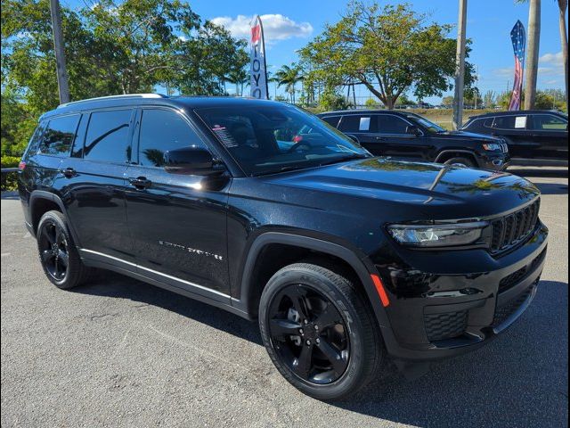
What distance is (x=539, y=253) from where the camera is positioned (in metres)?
2.79

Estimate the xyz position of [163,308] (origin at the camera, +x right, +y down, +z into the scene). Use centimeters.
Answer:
(-110, 85, 409)

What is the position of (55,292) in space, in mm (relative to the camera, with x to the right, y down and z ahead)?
(-2310, 794, 4547)

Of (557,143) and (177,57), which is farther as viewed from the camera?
(177,57)

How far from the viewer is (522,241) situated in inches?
105

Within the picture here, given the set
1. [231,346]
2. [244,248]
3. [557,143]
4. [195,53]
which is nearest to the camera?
[244,248]

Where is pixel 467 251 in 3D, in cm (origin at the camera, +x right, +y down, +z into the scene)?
(91, 19, 226)

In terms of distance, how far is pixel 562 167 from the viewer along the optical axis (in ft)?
40.5

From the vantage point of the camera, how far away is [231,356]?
10.5 ft

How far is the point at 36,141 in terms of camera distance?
5.00m

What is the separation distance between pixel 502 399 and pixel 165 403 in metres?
1.95

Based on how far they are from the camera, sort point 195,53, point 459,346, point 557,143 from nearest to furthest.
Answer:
point 459,346 < point 557,143 < point 195,53

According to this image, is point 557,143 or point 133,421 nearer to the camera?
point 133,421

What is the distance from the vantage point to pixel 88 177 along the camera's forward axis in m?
3.98

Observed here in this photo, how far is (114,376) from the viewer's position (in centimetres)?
297

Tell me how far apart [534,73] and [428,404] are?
63.8ft

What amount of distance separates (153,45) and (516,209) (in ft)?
66.5

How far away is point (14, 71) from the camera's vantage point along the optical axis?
61.3 ft

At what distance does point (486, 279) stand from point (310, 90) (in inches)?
943

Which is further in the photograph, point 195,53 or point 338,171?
point 195,53

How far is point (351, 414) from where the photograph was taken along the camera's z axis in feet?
8.29

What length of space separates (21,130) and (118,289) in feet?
81.5

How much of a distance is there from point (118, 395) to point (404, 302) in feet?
5.96
